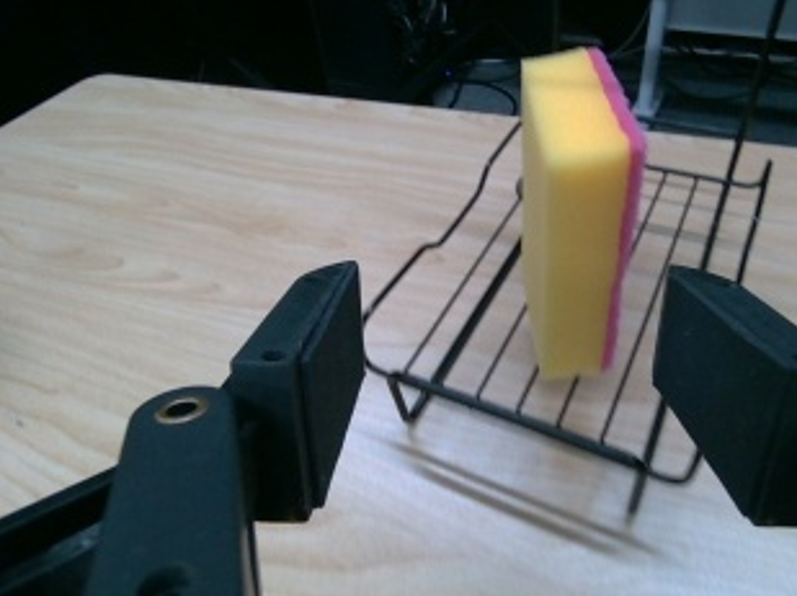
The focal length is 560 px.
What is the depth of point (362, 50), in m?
1.710
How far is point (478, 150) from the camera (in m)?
0.429
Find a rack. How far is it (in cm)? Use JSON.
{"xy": [462, 362], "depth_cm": 29.2}
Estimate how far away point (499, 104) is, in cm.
177.0
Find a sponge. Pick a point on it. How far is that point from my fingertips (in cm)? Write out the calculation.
Where the fingertips would meet: at (507, 318), depth ~ 11.2 cm
Sponge: at (584, 143), depth ~ 16.7 cm
Ahead = object depth - fingertip depth = 16.7 - 11.2 = 5.5 cm
Right of the fingertips ~ 2.7 cm
Down from the fingertips ~ -4.9 cm
Distance = sqrt(ahead**2 + right**2 + down**2) = sqrt(5.5**2 + 2.7**2 + (-4.9)**2) = 7.8 cm
